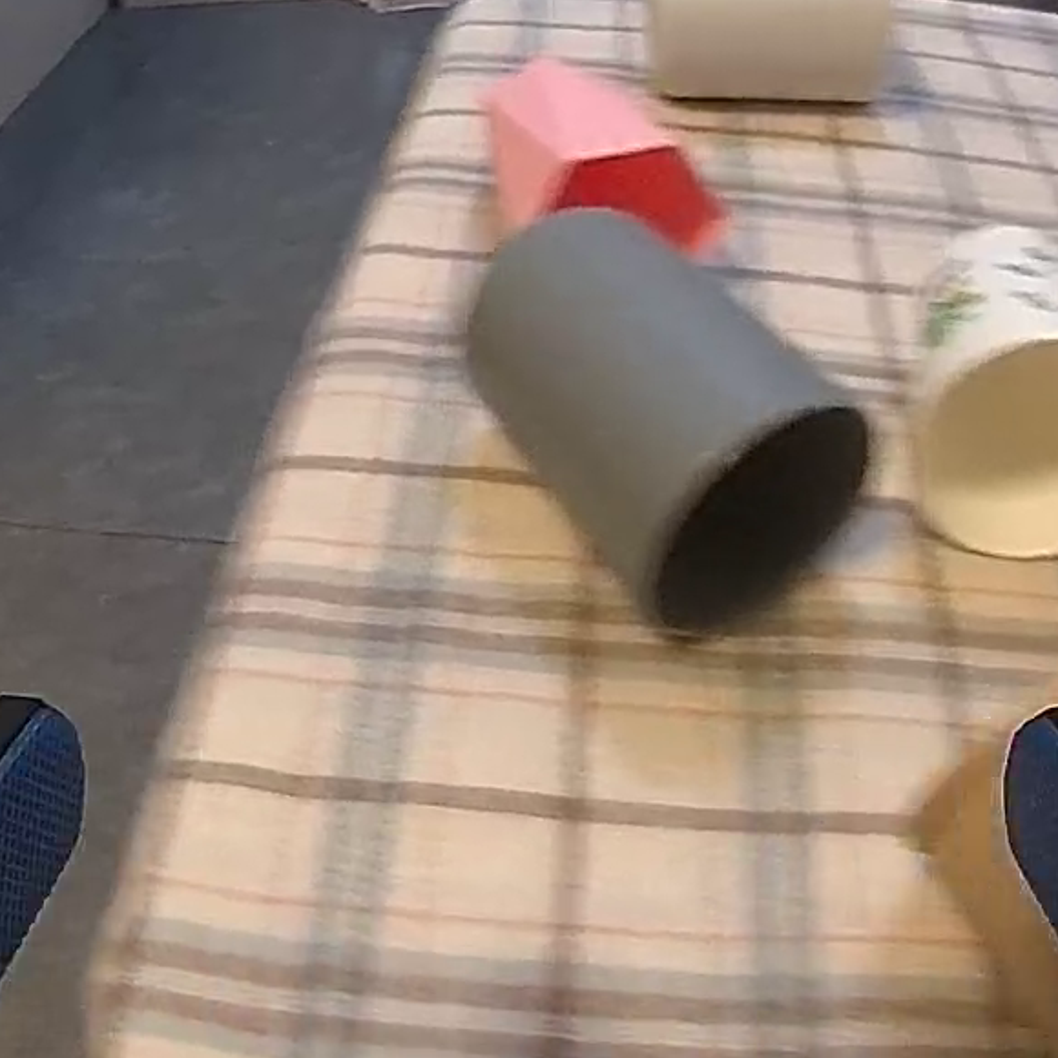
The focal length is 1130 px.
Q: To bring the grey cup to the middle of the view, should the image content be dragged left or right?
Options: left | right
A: left
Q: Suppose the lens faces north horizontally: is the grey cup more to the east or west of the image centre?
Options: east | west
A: east
